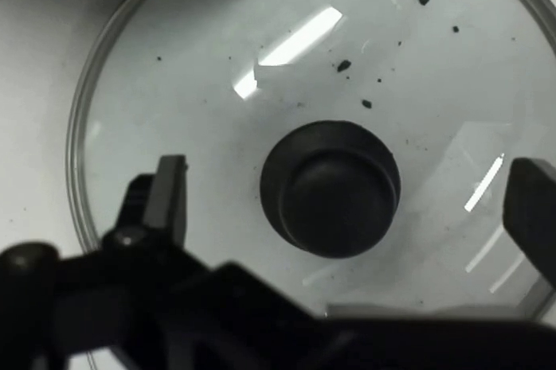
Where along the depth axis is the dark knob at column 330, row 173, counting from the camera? 27.2 cm
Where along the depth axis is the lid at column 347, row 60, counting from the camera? 28.6 cm
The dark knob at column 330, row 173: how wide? 6.6 cm
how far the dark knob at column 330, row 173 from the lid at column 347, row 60 5.7 cm
